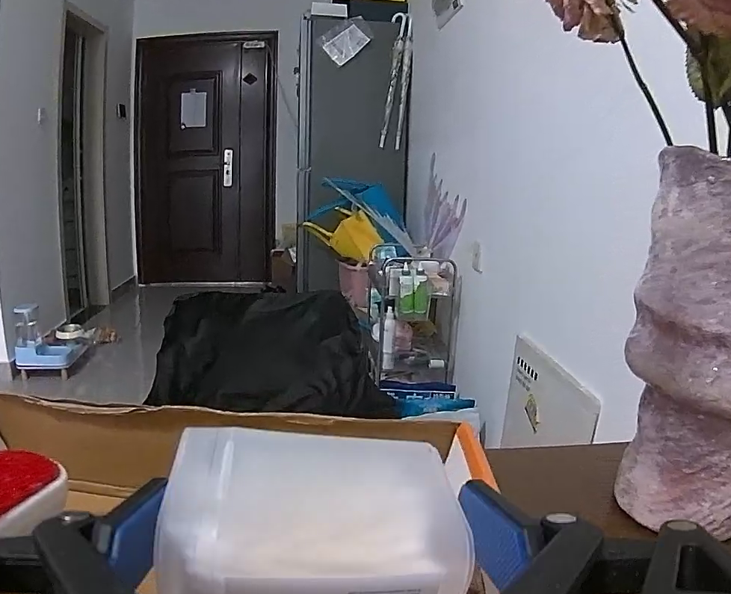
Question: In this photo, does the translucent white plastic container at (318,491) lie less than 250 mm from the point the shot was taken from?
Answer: Yes

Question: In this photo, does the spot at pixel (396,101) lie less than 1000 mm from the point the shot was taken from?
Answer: No

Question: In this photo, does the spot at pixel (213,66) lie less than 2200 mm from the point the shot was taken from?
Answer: No

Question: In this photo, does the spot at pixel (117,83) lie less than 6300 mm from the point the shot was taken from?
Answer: Yes

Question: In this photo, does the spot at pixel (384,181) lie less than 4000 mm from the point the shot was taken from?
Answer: Yes

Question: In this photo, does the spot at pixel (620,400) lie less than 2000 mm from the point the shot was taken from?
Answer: Yes

